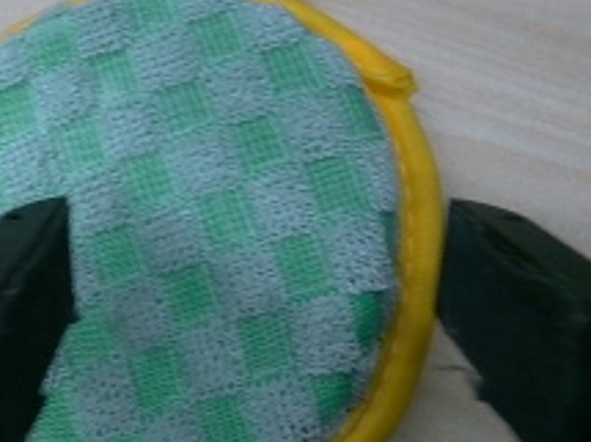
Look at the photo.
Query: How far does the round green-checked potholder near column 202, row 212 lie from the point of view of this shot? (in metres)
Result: 0.114 m.
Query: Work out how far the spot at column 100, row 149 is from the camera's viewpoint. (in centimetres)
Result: Looks like 11.8 cm.
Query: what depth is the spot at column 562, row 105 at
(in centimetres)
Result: Approximately 14.5 cm.
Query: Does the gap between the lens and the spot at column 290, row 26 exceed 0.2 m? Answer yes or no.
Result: No.
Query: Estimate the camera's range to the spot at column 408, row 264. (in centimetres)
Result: Depth: 10.8 cm.
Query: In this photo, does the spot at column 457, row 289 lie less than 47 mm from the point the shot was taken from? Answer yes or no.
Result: No.
